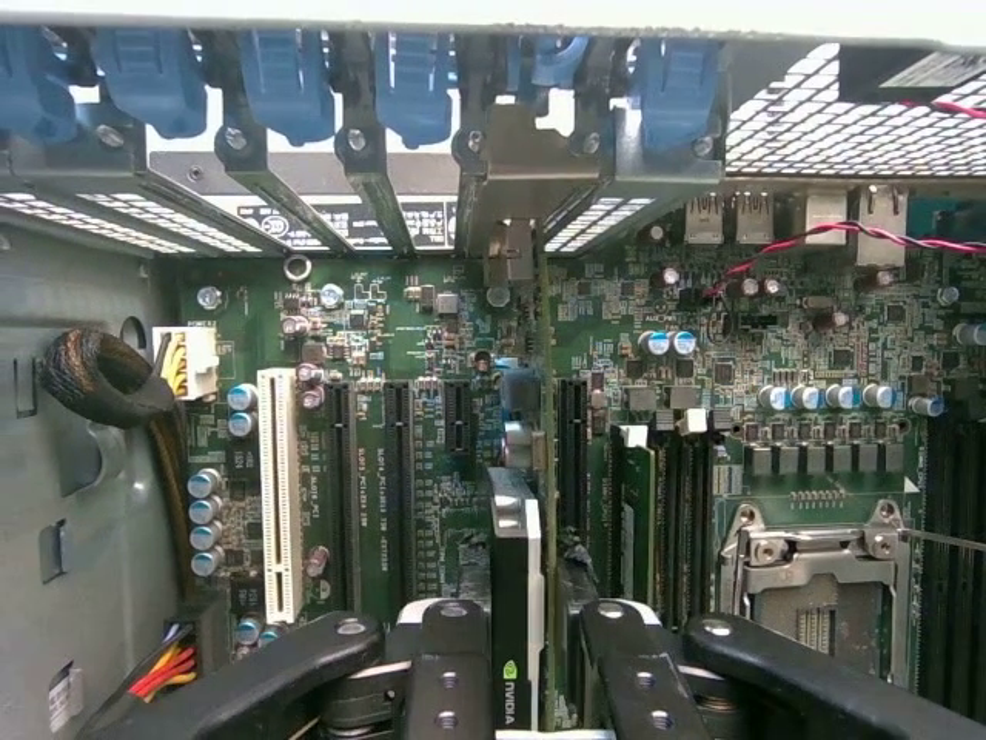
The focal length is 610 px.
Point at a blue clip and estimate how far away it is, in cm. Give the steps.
Pixel: (407, 76)
Edge pixels: (376, 90), (447, 90)
Span in pixels = 447 - 376 = 71 px
Real span ≈ 1.1 cm
Distance = focal length * real span / span in pixels = 610 * 1.1 / 71 = 9.5 cm
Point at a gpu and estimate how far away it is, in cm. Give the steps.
Pixel: (515, 594)
Edge pixels: (492, 598), (541, 597)
Span in pixels = sqrt((541 - 492)^2 + (598 - 597)^2) = 49 px
Real span ≈ 1.0 cm
Distance = focal length * real span / span in pixels = 610 * 1.0 / 49 = 12.4 cm
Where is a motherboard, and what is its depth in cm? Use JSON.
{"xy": [694, 370], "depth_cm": 22.2}
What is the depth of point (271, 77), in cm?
8.9
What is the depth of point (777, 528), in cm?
22.8
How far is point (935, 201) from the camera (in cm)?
21.8
